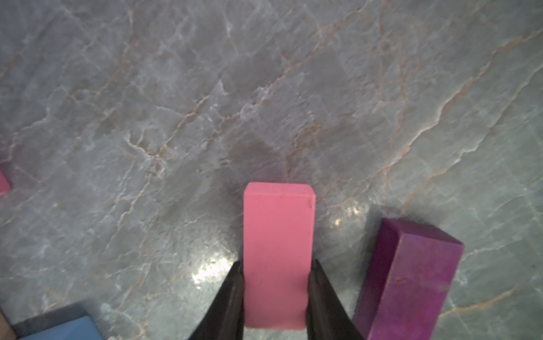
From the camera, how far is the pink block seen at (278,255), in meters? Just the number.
0.079
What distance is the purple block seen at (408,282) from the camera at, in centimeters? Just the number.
8.3
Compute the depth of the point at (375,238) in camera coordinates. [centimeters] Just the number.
9.5
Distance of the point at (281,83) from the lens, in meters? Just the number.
0.082
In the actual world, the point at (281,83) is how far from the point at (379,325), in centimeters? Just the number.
11.0
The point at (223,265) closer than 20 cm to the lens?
yep
